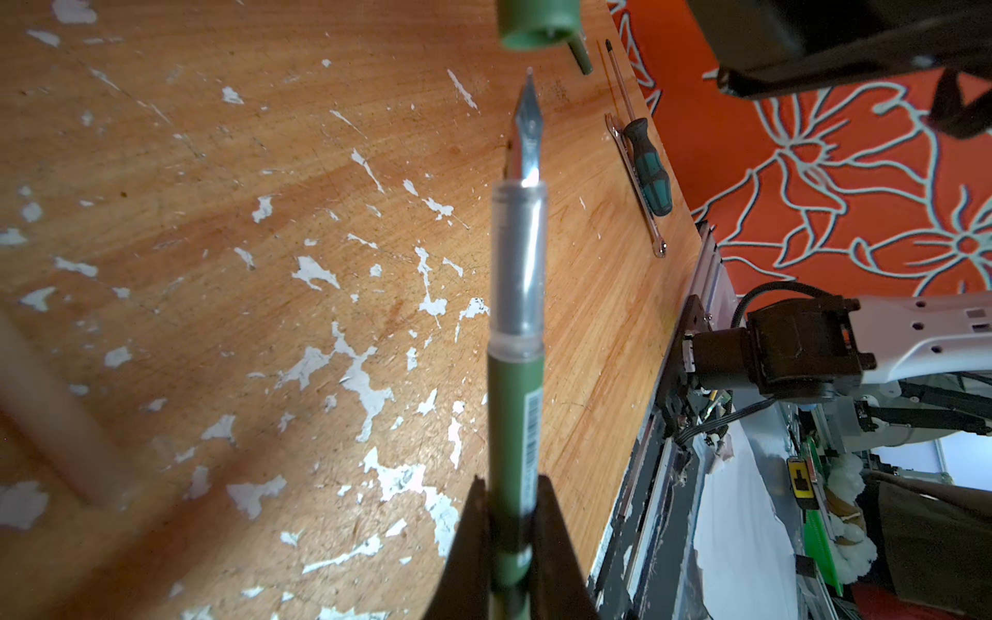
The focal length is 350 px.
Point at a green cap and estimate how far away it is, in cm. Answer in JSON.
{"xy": [539, 24], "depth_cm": 5.1}
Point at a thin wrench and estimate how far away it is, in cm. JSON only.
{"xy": [659, 246], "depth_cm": 41.2}
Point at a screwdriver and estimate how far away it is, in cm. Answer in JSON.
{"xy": [652, 177], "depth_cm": 40.2}
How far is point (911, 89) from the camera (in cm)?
42.9
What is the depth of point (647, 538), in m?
0.29
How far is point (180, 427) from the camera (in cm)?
11.3
